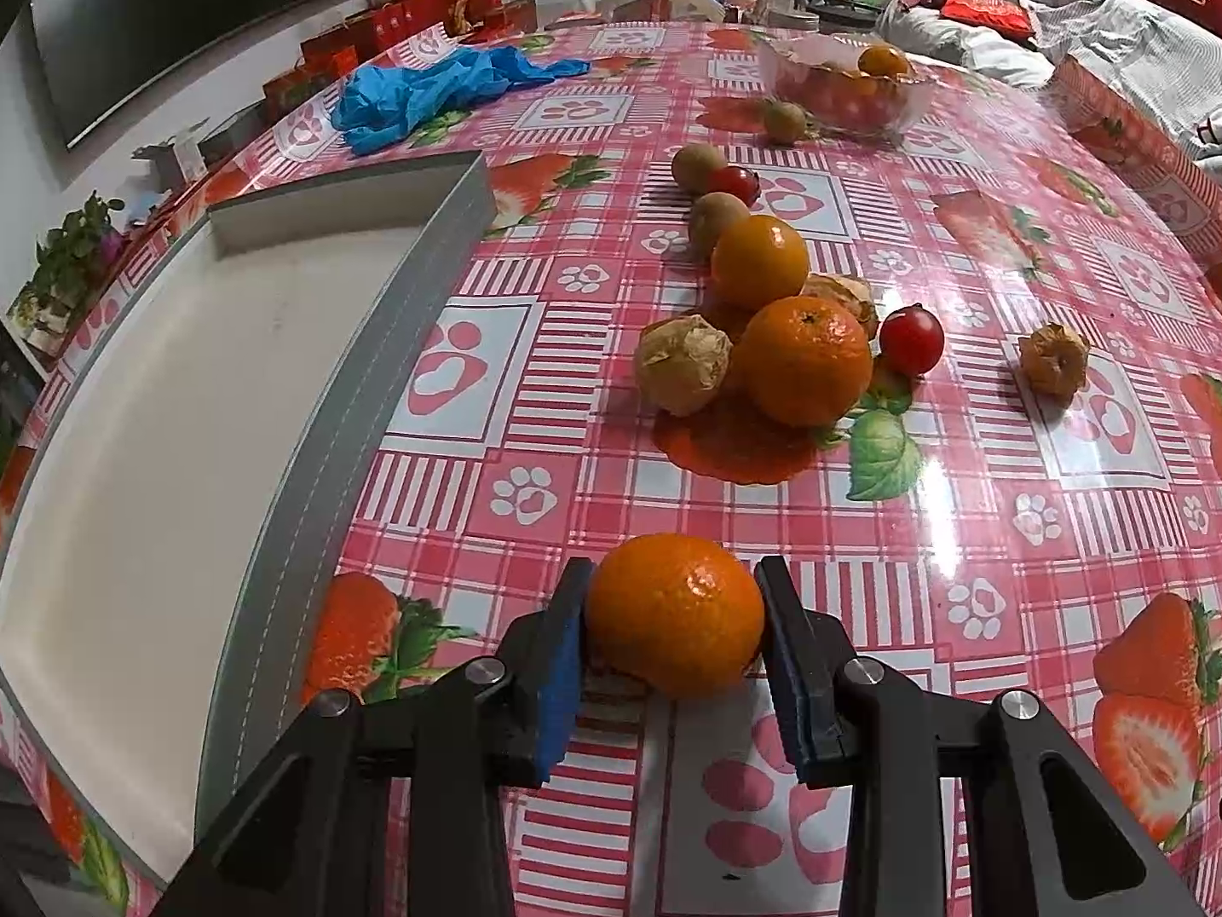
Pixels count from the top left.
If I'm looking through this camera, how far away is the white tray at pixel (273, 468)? Measured from the camera, the white tray at pixel (273, 468) is 0.143 m away.
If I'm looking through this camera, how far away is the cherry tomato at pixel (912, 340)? Measured from the camera, the cherry tomato at pixel (912, 340) is 0.159 m away.
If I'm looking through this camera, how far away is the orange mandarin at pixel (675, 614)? Measured from the camera, the orange mandarin at pixel (675, 614) is 0.091 m away.
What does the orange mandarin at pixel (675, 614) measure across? The physical width of the orange mandarin at pixel (675, 614) comes out to 0.036 m.
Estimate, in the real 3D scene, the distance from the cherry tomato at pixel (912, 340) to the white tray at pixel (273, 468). distance from the cherry tomato at pixel (912, 340) to the white tray at pixel (273, 468) is roughly 0.222 m
